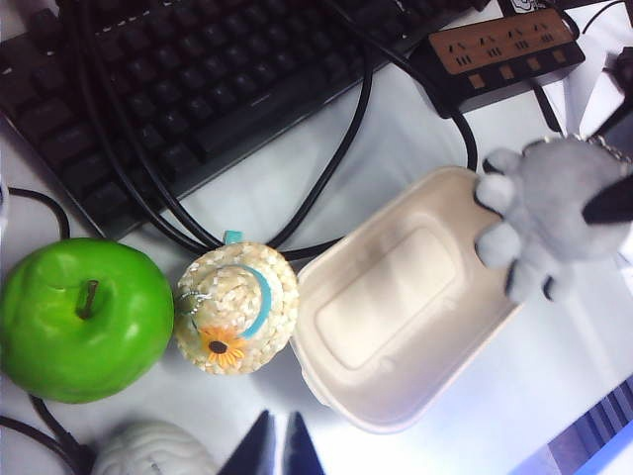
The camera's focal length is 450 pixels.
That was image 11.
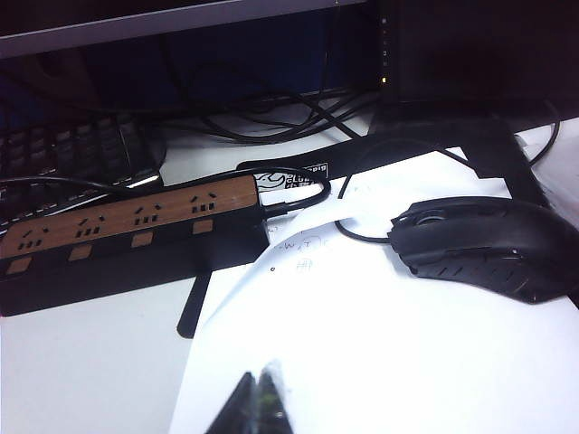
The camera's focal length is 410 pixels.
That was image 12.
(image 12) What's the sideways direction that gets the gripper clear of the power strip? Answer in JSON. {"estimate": "right"}
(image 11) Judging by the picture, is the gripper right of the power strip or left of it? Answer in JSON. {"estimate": "left"}
